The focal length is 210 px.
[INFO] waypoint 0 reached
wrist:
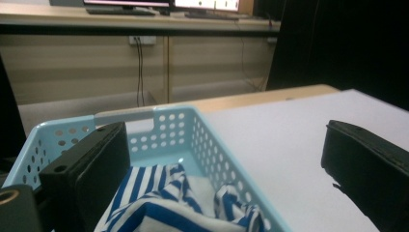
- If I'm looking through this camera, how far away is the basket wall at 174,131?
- Estimated at 13.2 inches.
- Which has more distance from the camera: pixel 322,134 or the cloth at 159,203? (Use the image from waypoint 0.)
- Pixel 322,134 is the more distant one.
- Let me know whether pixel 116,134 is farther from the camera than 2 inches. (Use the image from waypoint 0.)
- yep
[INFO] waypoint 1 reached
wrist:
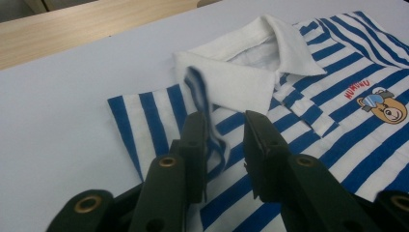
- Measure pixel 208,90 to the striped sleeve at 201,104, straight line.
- About 1.1 inches, straight-line.
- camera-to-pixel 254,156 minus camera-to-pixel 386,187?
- Estimated -2.0 inches.
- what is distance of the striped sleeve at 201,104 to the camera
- It's about 4.9 inches away.
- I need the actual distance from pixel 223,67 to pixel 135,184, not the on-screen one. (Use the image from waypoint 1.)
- Around 3.9 inches.
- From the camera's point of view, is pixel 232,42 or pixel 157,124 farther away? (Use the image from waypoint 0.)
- I think pixel 232,42.
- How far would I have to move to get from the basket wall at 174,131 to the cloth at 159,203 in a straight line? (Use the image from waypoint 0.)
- Roughly 7.8 inches in a straight line.
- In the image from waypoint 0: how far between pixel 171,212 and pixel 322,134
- About 16.2 inches, straight-line.
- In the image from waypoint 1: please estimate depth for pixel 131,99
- Maybe 5.6 inches.
